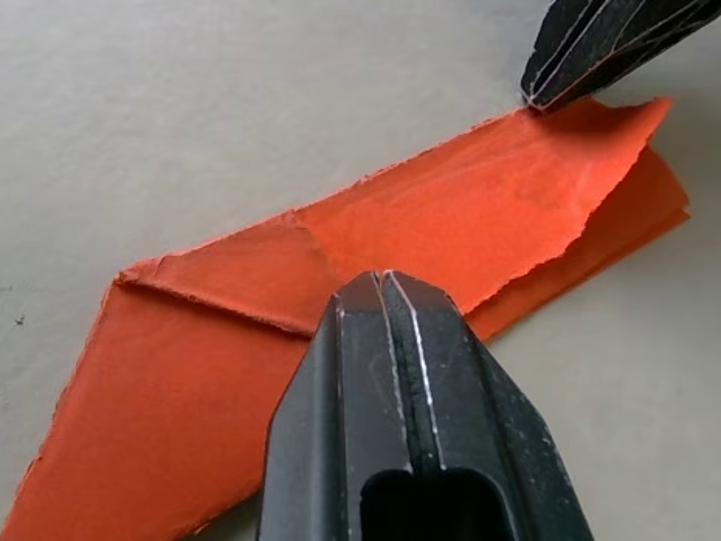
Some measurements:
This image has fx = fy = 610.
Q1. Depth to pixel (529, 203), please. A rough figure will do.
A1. 12 cm

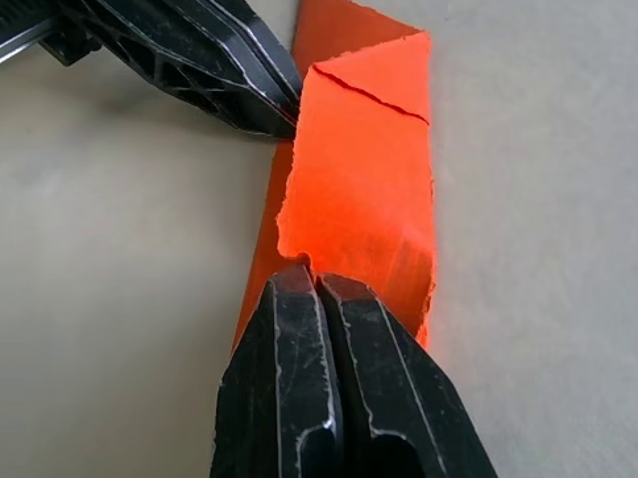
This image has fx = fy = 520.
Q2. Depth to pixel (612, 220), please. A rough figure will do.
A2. 11 cm

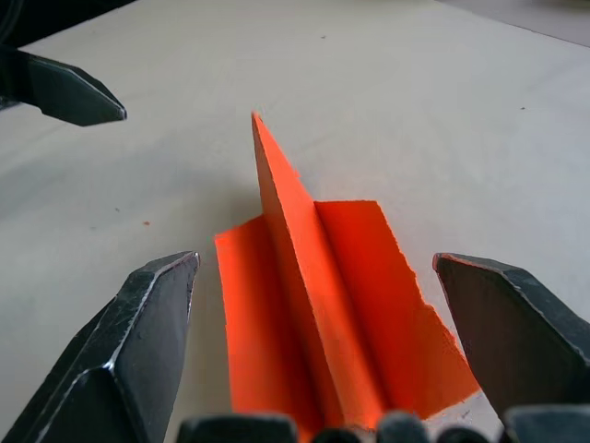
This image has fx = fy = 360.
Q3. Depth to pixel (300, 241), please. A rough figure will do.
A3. 13 cm

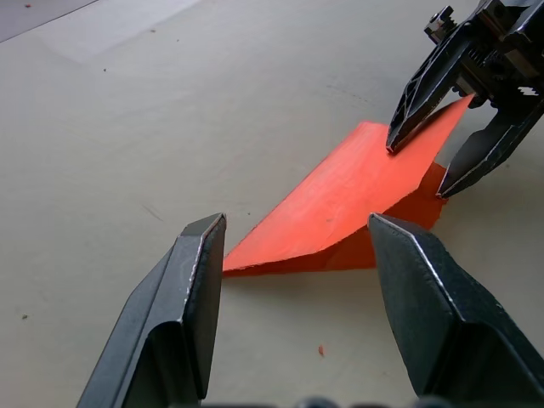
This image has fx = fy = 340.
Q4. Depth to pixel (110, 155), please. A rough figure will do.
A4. 20 cm

